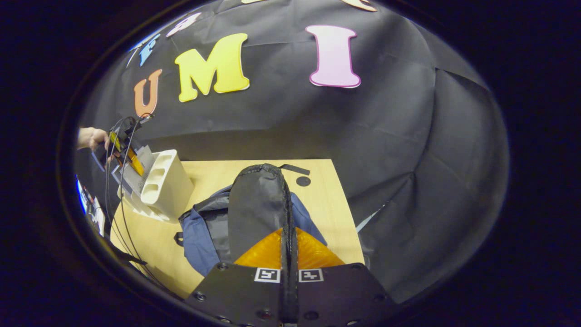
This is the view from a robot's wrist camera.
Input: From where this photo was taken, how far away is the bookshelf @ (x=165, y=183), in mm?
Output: approx. 370 mm
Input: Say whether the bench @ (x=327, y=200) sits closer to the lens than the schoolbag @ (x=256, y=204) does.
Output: no
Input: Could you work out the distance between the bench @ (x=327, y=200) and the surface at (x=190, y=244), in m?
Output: approx. 0.494 m
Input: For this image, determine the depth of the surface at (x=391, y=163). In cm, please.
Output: approx. 57.5 cm
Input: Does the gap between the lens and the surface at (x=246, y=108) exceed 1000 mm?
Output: no
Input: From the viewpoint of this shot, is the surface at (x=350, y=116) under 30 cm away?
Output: no
